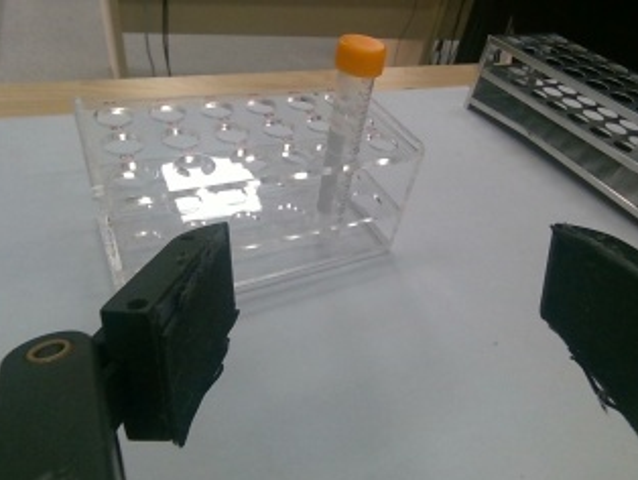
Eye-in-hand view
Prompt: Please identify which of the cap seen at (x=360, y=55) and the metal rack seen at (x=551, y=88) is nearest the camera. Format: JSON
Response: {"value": "cap"}

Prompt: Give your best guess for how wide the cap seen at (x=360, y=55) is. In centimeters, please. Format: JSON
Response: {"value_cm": 2.0}

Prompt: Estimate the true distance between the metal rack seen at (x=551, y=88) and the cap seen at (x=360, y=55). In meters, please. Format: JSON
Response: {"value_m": 0.297}

